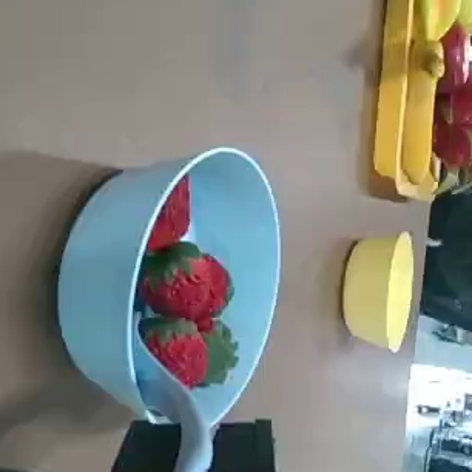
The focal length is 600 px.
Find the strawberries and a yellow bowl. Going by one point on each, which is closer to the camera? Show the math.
Strawberries: at (182, 283), depth ≈ 24.6 cm
Yellow bowl: at (375, 289), depth ≈ 54.3 cm
Depths: 24.6 < 54.3
Closer: strawberries
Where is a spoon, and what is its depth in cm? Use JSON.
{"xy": [193, 435], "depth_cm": 13.8}
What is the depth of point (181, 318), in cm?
25.5
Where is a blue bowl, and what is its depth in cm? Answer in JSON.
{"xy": [102, 318], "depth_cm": 20.5}
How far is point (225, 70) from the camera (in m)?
0.33
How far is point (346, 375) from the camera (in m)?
0.62
